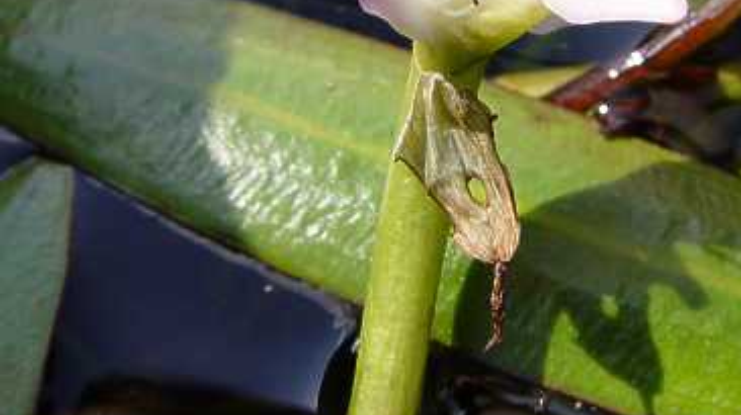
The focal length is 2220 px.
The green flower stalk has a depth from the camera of 18.6 cm.
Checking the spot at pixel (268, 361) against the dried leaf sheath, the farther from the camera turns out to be the spot at pixel (268, 361).
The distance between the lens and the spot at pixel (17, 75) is 23.0 cm.
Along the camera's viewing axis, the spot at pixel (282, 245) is 21.7 cm out.
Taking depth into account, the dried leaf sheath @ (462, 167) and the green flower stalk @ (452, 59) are 1.1 cm apart.
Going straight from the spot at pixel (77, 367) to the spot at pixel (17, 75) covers 3.2 cm.
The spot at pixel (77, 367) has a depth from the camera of 21.8 cm.
